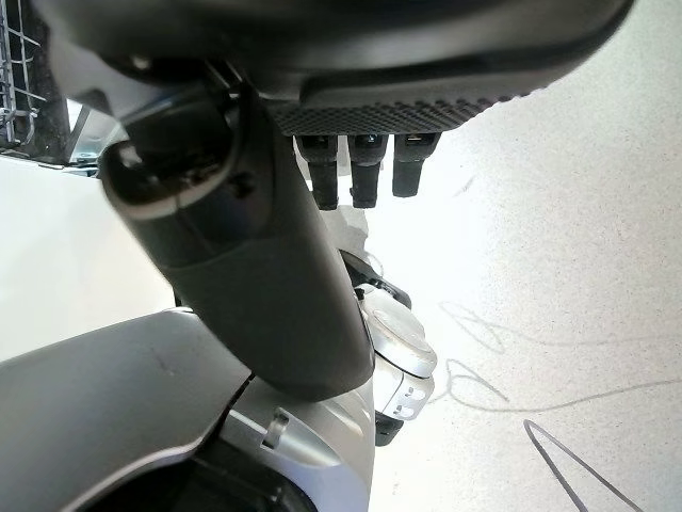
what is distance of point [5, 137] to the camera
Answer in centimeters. Looking through the camera, point [5, 137] is about 39.9 centimeters away.
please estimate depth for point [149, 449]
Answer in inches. Point [149, 449] is at a depth of 3.1 inches.
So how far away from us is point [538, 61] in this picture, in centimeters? The depth of point [538, 61] is 5.0 centimeters.
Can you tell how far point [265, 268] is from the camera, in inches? In camera coordinates, point [265, 268] has a depth of 2.5 inches.
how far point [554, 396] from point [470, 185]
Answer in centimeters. A straight line from point [554, 396] to point [470, 185] would be 46.9 centimeters long.
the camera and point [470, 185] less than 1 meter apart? Yes
